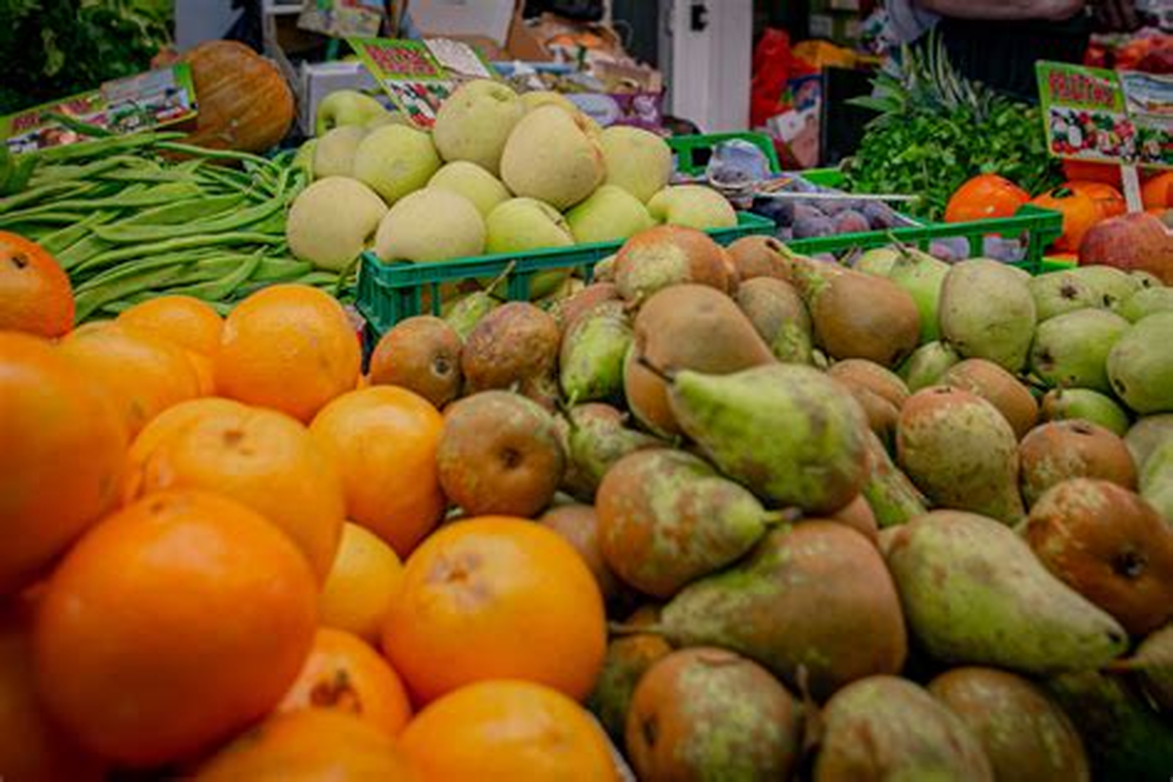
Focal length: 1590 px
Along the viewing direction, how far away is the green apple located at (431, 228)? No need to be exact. 104 cm
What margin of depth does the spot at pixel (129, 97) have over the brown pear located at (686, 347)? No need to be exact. 63 cm
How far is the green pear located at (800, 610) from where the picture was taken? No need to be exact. 63 cm
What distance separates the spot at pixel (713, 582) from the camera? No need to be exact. 65 cm
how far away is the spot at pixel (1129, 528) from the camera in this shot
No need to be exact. 68 cm
